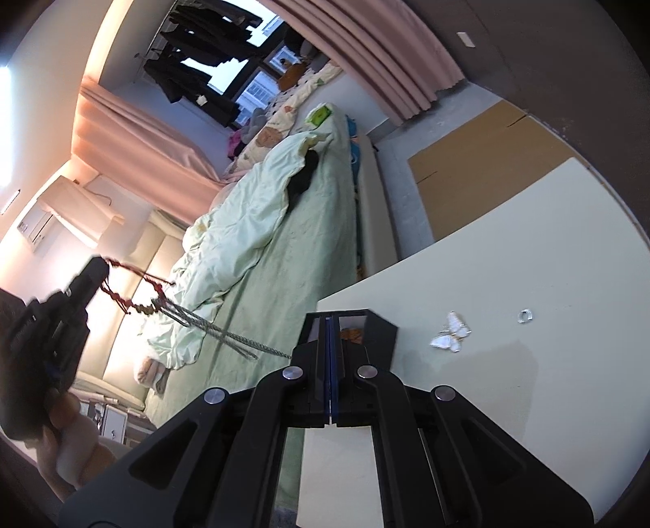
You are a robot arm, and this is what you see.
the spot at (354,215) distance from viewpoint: 72.2 centimetres
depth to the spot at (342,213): 66.6 centimetres
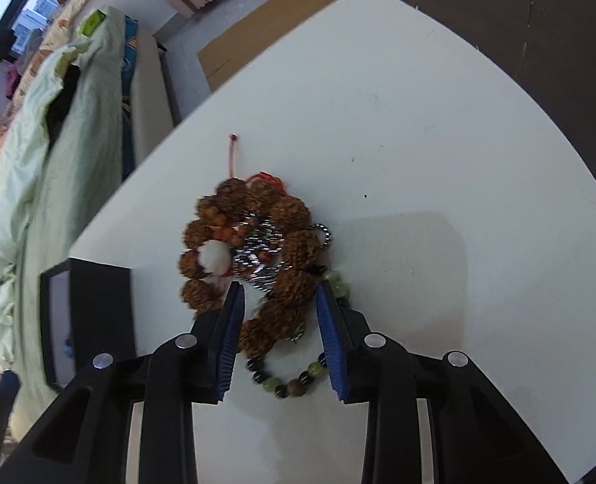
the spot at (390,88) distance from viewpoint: 13.7 centimetres
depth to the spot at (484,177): 11.1 centimetres
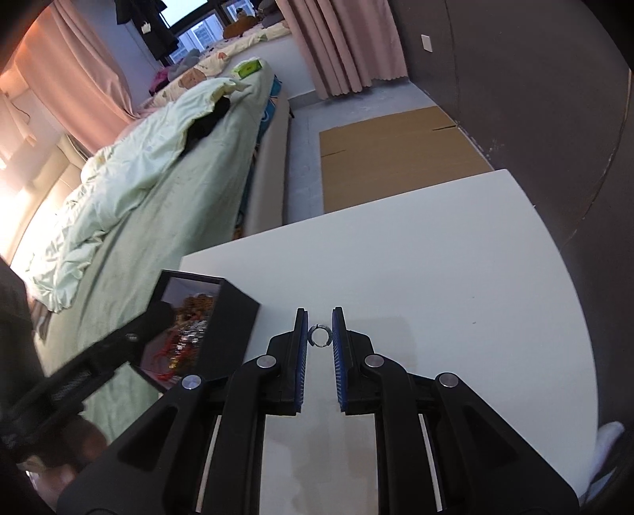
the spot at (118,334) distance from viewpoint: 9.8 centimetres
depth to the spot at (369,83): 125.6 centimetres
